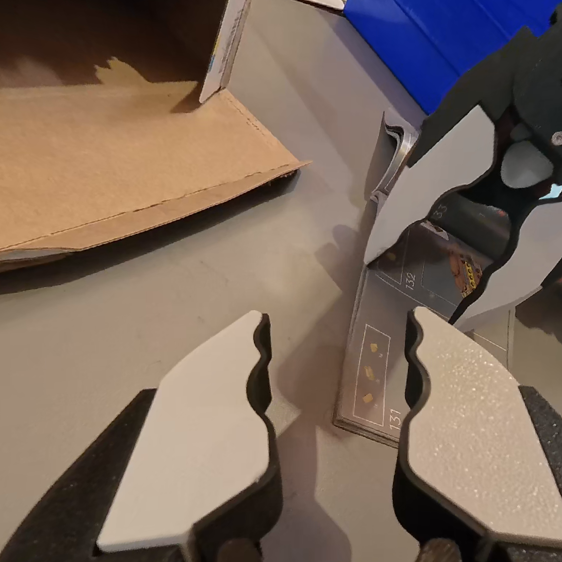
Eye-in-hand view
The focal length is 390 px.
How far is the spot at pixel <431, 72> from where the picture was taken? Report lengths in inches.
17.5 in
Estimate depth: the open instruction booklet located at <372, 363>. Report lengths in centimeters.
19.9 cm
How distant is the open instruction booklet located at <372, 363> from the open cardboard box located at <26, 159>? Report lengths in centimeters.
18.0 cm
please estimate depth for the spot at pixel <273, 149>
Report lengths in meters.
0.281 m
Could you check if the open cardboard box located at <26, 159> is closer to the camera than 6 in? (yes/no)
no
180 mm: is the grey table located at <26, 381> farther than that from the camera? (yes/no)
no
